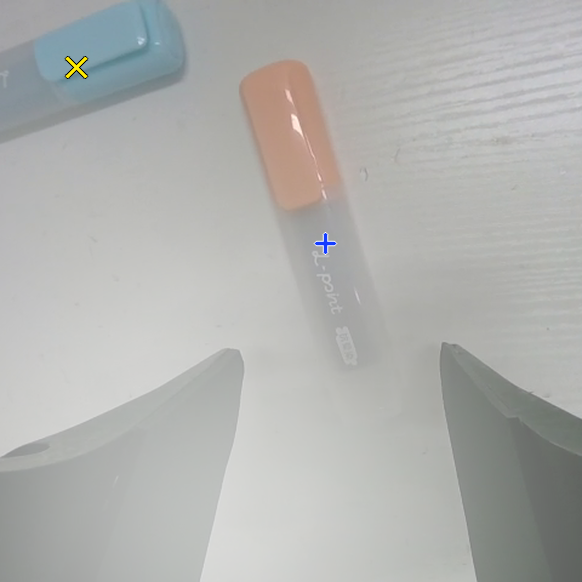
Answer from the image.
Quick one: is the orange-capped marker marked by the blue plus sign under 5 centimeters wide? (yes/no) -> yes
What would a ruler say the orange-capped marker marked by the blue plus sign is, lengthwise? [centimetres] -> 12 centimeters
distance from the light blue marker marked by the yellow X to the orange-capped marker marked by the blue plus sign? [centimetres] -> 10 centimeters
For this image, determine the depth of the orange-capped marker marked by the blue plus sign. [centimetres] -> 15 centimeters
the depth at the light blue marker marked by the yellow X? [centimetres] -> 15 centimeters
